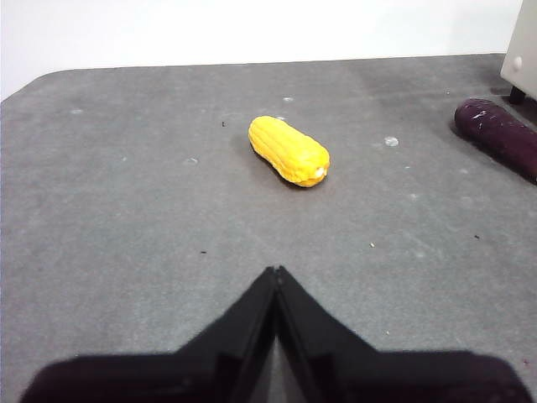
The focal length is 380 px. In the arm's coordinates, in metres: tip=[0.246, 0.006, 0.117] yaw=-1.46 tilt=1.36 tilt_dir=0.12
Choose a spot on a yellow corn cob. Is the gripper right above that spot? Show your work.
Yellow corn cob: pixel (289, 151)
Where the gripper would land: below the picture
Error right in the picture ≈ 0.011 m
Error up in the picture ≈ 0.240 m
Picture right, in the arm's axes = (cos(yaw), sin(yaw)) = (cos(-1.46), sin(-1.46)) = (0.111, -0.994)
Picture up, in the arm's axes = (-sin(yaw), cos(yaw)) = (0.994, 0.111)
Move = error right × picture right + error up × picture up = 0.011 × (0.111, -0.994) + 0.240 × (0.994, 0.111) = (0.240, 0.016) m
New position = tip + move = (0.246, 0.006) + (0.240, 0.016) = (0.486, 0.022) m
Distance to move = √(0.240² + 0.016²) = 0.241 m
Lined up (within 0.02 m)? 0.241 ≥ 0.02, so no
